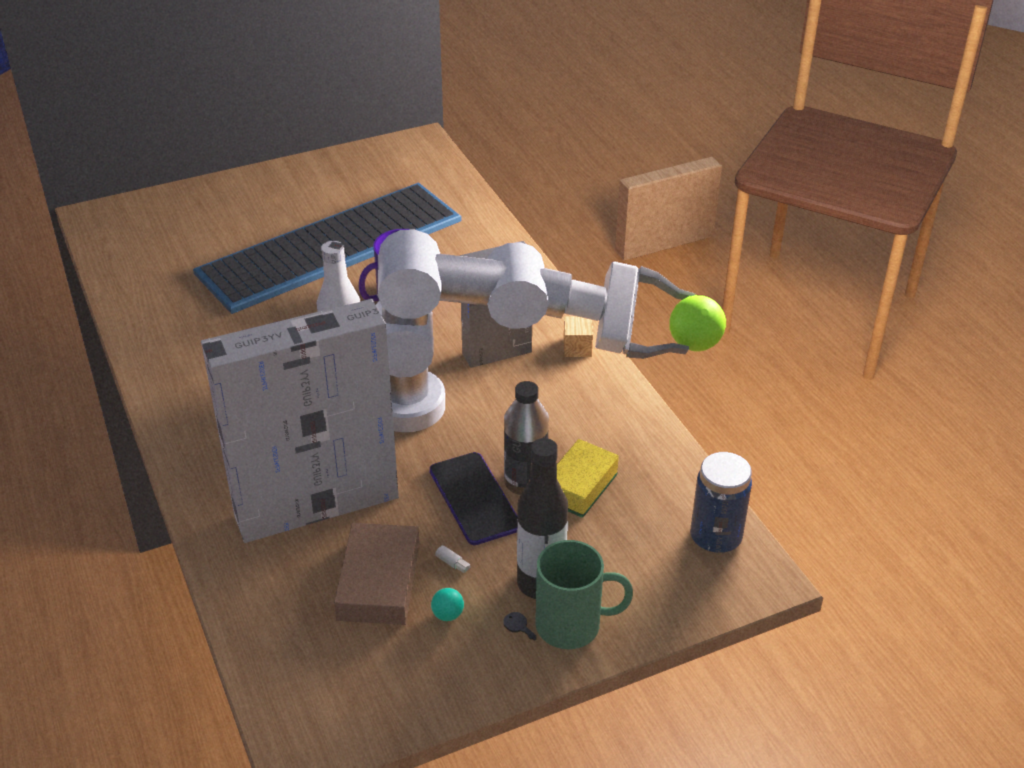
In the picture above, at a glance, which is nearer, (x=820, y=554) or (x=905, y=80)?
(x=820, y=554)

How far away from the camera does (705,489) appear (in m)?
1.651

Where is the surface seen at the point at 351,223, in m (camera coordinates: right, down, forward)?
(-0.269, -0.269, 2.242)

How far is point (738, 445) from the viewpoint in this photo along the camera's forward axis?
3.133 meters

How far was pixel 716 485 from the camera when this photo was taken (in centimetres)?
163.4

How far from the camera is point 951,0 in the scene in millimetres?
3063

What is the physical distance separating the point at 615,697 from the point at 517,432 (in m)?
1.055

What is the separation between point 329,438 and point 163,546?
1.360m

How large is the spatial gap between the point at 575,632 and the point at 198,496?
55.3 cm

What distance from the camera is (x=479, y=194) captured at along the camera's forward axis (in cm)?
233.9

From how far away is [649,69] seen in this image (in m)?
4.522

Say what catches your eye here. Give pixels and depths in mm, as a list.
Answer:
- plug (452,559): 1684 mm
- phone (474,498): 1771 mm

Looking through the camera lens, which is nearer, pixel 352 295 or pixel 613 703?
pixel 352 295

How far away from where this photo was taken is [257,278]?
6.965 ft

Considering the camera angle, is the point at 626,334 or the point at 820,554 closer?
the point at 626,334

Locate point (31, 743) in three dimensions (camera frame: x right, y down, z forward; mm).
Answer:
(-902, 675, 2514)

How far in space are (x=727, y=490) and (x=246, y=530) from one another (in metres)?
0.608

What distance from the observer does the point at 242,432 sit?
5.262 feet
